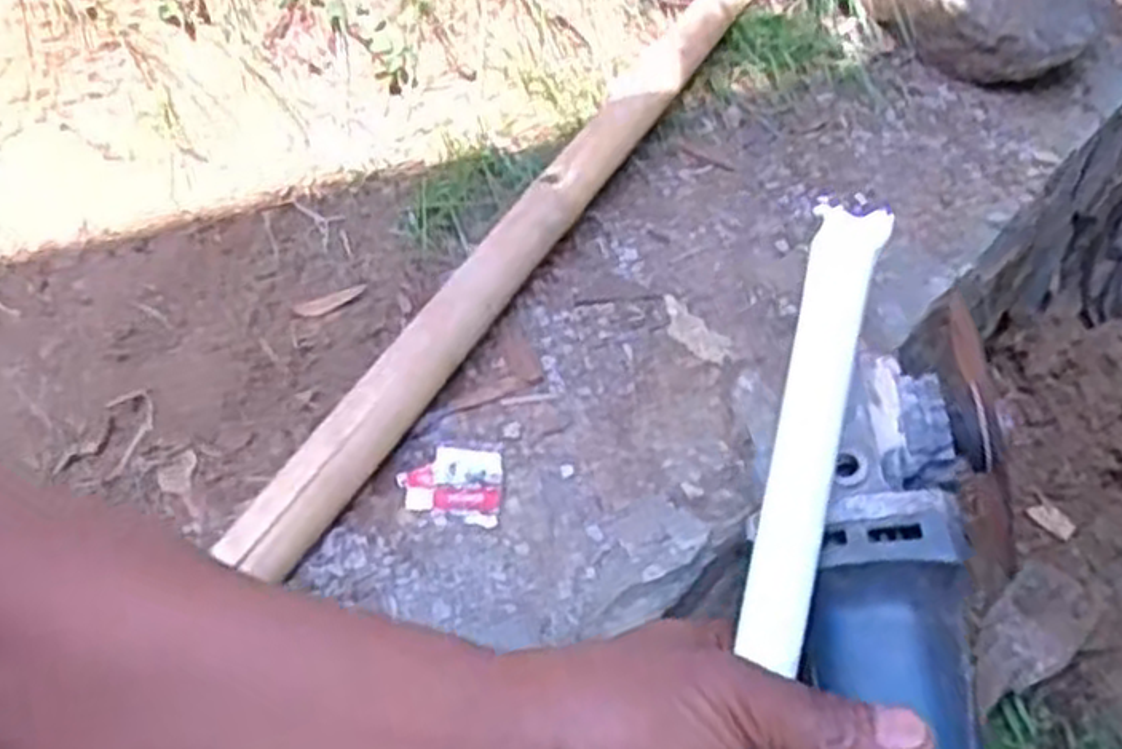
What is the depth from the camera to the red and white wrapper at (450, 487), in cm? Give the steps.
Opposite edges: (396, 479), (504, 479)
True size across the line of sight: about 8.8 cm
Apparent size = 504 - 396 = 108 px
Focal length: about 1120 px
Depth = focal length * true size / apparent size = 1120 * 8.8 / 108 = 91.3 cm
